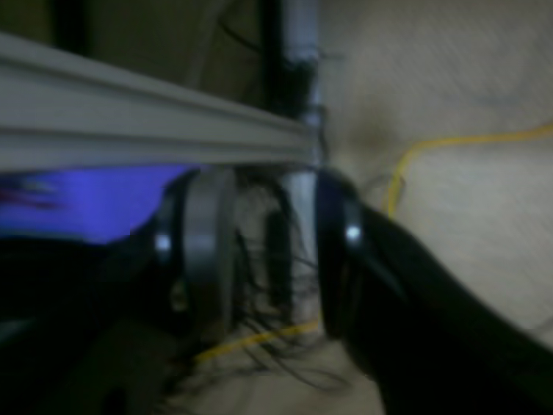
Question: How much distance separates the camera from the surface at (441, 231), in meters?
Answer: 0.815 m, roughly.

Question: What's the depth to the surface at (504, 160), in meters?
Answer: Depth: 0.762 m.

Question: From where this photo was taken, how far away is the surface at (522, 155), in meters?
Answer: Looks like 0.752 m.

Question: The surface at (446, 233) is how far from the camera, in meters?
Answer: 0.813 m or so.

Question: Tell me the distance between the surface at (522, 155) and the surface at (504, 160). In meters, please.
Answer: Best guess: 0.031 m.

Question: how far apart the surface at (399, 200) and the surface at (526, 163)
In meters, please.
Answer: 0.235 m

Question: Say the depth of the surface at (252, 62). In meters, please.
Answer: The depth is 0.812 m.

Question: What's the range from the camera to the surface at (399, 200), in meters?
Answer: 0.833 m, roughly.

